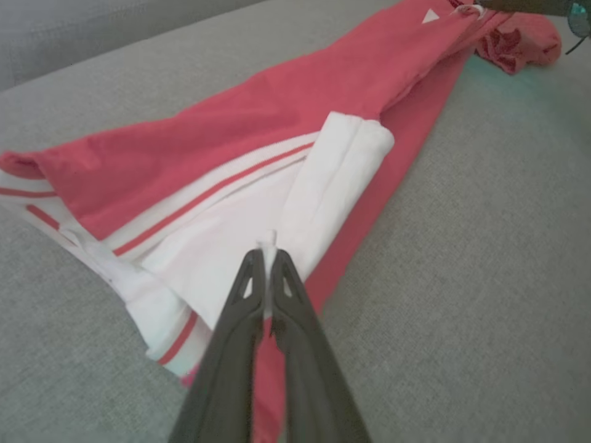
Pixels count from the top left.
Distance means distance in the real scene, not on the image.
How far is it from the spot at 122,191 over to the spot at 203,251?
2.0 inches
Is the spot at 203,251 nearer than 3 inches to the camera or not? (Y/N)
N
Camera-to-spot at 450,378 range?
6.4 inches
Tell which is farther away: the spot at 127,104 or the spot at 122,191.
the spot at 127,104
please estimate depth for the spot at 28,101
8.0 inches
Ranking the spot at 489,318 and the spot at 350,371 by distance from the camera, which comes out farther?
the spot at 489,318
